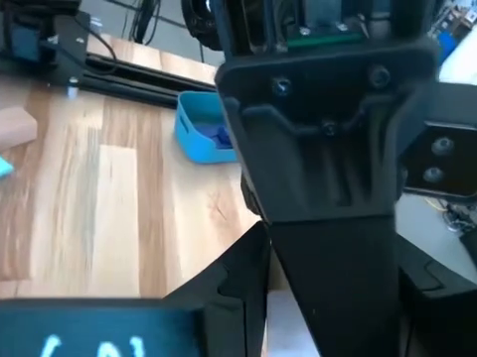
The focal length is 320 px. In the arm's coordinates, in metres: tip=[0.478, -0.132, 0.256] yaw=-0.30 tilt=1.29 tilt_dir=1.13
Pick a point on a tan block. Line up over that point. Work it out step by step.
Tan block: pixel (1, 129)
Spot straight below the gripper: below the picture
Offset right in the picture ≈ -0.234 m
Offset up in the picture ≈ 0.225 m
Picture right, in the arm's axes = (cos(yaw), sin(yaw)) = (cos(-0.30), sin(-0.30)) = (0.955, -0.296)
Picture up, in the arm's axes = (-sin(yaw), cos(yaw)) = (0.296, 0.955)
Move = offset right × picture right + offset up × picture up = -0.234 × (0.955, -0.296) + 0.225 × (0.296, 0.955) = (-0.157, 0.284) m
Target = tip + move = (0.478, -0.132) + (-0.157, 0.284) = (0.321, 0.152) m
Length of the move = √((-0.157)² + 0.284²) = 0.325 m
Already lined up (within 0.02 m)? 0.325 ≥ 0.02, so no
